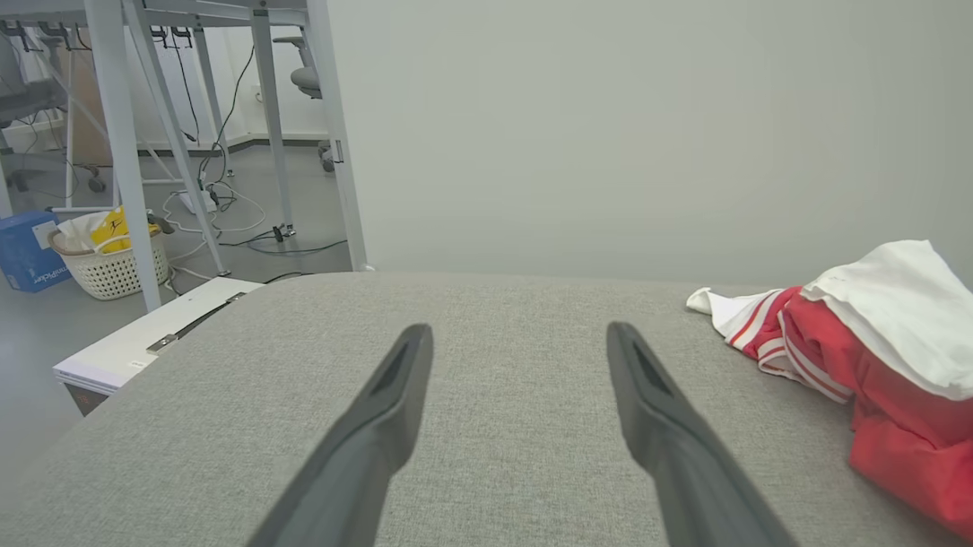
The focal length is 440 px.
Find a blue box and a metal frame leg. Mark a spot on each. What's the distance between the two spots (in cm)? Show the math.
Blue box: at (33, 267), depth ≈ 118.6 cm
Metal frame leg: at (261, 23), depth ≈ 120.4 cm
Offset in the image plane ≈ 95.2 cm
Depth offset = 120.4 - 118.6 = 1.8 cm
Total distance = sqrt(offset in the image plane^2 + depth offset^2) = sqrt(95.2^2 + 1.8^2) = 95.2 cm
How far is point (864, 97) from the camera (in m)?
0.541
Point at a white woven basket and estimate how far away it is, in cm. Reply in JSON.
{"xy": [101, 270], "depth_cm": 114.2}
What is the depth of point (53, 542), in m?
0.218
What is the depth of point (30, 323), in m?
1.084
